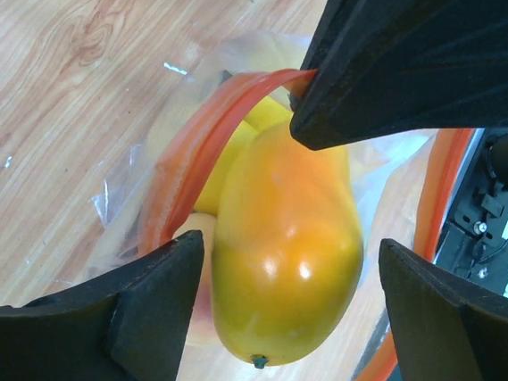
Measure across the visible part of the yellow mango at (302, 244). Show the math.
Physical span ≈ 6.2 cm
Opposite edges: (213, 244), (362, 244)
Apparent span = 362 - 213 = 149 px
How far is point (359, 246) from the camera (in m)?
0.145
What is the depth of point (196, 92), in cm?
32.3
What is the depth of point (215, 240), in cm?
14.6
